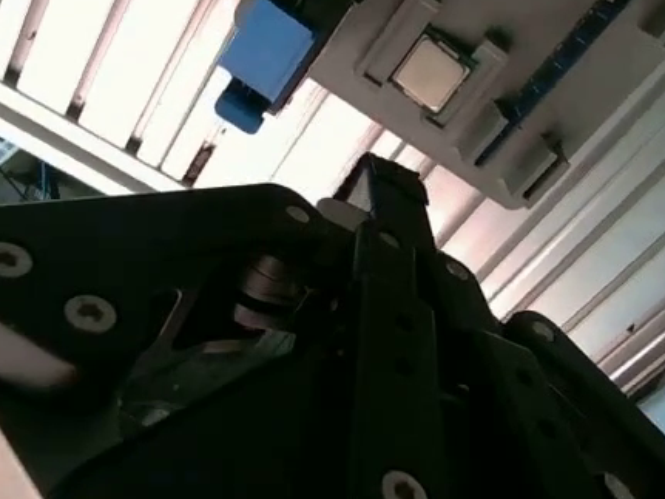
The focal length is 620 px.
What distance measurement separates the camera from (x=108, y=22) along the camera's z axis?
348 mm

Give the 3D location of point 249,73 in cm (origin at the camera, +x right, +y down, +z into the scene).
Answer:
(-2.6, -5.6, 19.4)

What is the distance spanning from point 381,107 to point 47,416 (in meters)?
0.306

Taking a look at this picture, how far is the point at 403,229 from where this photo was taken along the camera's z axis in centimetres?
13.2

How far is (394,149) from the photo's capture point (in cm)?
37.6

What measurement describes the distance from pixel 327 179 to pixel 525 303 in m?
0.167

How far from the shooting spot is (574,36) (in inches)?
12.52

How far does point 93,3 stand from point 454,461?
343mm

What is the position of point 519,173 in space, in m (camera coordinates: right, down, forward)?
(0.110, -0.045, 0.359)

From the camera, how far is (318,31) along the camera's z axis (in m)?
0.188

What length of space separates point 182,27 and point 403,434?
1.059ft

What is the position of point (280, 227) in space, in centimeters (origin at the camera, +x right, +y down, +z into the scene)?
(-0.9, -0.4, 10.9)

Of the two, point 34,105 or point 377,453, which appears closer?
point 377,453

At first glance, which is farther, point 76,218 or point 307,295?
point 307,295

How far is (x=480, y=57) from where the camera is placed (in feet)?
1.070

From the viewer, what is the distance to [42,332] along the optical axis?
2.71 inches

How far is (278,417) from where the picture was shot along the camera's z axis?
0.250ft

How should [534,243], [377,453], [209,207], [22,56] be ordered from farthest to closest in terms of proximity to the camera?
[534,243] → [22,56] → [209,207] → [377,453]

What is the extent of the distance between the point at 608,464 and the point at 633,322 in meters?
0.376

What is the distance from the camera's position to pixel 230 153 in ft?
1.266

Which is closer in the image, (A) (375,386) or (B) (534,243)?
(A) (375,386)

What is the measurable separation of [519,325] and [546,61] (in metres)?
0.256

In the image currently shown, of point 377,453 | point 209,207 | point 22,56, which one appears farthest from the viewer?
point 22,56
